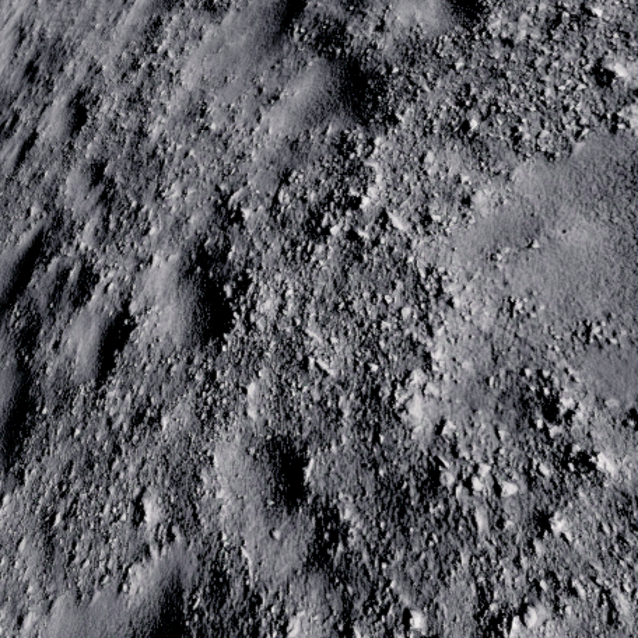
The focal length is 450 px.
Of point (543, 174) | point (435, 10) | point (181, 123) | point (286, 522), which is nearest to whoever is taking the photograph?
point (286, 522)

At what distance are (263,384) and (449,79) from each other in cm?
264

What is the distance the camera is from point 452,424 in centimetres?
246

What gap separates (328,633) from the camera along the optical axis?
2319 millimetres

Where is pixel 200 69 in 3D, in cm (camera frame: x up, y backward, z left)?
(282, -483, 134)

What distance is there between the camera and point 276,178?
369cm

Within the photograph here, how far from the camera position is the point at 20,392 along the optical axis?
3.99m

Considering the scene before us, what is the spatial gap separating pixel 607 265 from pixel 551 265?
0.83 feet

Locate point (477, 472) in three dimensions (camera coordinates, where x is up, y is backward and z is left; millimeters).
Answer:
(-755, -2330, -781)

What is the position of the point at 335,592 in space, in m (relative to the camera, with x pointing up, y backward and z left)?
(-1.39, -2.37, -0.07)

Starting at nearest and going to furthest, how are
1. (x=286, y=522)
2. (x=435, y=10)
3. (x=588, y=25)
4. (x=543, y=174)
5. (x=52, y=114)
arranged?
(x=286, y=522)
(x=543, y=174)
(x=588, y=25)
(x=435, y=10)
(x=52, y=114)

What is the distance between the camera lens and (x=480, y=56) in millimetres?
3317

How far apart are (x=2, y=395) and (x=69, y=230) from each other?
1.82m

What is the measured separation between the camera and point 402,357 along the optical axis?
2697mm

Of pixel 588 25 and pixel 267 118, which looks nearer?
pixel 588 25

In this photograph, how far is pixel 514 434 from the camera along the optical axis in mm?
2330

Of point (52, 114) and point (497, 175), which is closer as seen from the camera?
point (497, 175)

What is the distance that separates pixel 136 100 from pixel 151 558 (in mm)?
4904

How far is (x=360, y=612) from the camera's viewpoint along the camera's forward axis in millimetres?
2300

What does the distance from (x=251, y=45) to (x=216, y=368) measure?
3.57 meters

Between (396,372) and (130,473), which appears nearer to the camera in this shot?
(396,372)

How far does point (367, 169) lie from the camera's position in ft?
11.0

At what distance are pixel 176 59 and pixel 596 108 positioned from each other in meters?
4.51
